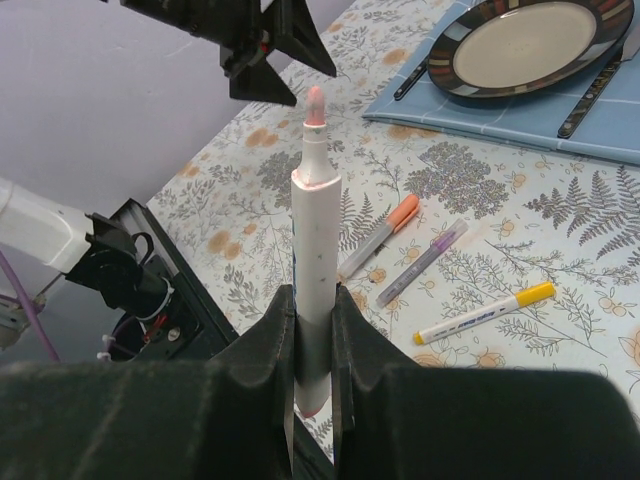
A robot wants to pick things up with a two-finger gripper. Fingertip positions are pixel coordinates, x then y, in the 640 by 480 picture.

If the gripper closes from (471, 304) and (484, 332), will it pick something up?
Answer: Yes

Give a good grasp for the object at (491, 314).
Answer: [[474, 301], [489, 333]]

